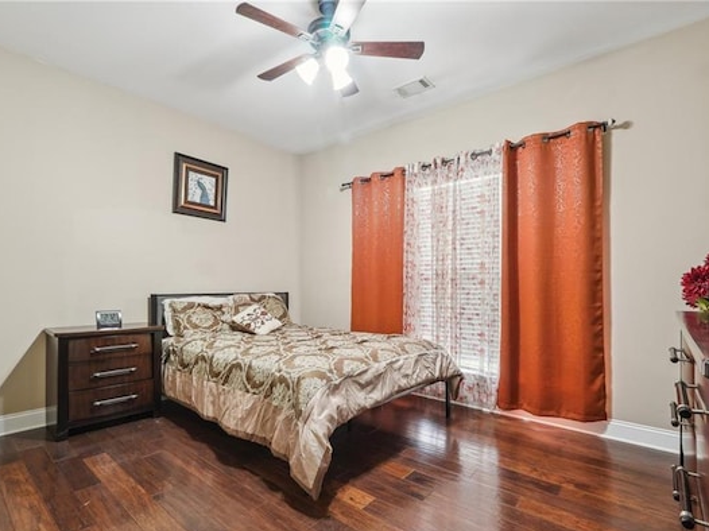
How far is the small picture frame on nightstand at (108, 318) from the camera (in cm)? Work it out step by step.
Edge pixels: (95, 319), (122, 319)
Actual size: about 21.3 cm
Apparent size = 122 - 95 = 27 px
Focal length: about 360 px
Distance from the camera = focal length * actual size / apparent size = 360 * 21.3 / 27 = 284.0 cm
